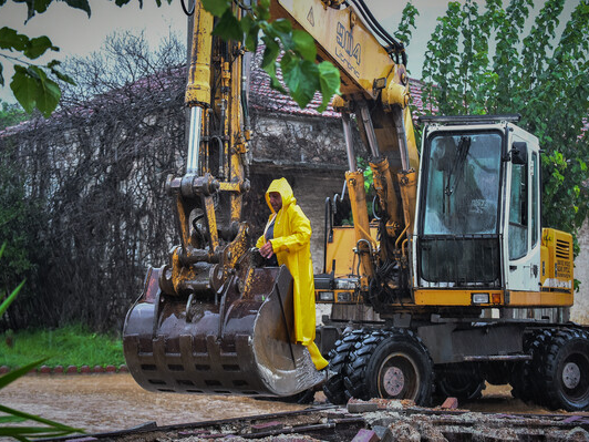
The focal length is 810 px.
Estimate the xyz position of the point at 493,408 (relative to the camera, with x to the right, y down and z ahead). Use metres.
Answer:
(2.62, 2.47, 10.72)

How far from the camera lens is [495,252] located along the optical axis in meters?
9.21

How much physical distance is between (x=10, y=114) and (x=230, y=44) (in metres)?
17.8

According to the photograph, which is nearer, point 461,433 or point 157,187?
point 461,433

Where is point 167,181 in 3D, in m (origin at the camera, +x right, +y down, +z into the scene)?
(-0.97, -0.31, 6.18)

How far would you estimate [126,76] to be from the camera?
15239mm

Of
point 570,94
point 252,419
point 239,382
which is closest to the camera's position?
point 239,382

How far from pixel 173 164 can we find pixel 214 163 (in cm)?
822

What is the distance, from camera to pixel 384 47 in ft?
31.6

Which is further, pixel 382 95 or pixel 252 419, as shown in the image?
pixel 382 95

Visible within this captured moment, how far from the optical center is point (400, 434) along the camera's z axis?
6253 millimetres

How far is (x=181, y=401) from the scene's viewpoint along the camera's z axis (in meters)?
10.7

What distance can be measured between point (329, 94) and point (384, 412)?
4.88 meters

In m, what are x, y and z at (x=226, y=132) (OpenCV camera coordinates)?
(-0.56, -0.72, 6.59)

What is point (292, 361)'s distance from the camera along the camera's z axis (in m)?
6.19

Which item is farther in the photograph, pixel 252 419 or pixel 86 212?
pixel 86 212

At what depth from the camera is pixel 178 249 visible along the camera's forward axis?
6.12 meters

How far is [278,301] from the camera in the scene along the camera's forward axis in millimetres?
6108

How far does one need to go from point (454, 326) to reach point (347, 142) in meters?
2.61

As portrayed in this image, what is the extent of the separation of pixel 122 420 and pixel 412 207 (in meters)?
4.13

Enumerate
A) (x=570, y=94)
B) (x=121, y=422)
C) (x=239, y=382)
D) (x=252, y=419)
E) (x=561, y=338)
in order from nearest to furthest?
(x=239, y=382)
(x=252, y=419)
(x=121, y=422)
(x=561, y=338)
(x=570, y=94)

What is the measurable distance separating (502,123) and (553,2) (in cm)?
646

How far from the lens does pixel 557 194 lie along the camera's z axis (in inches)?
563
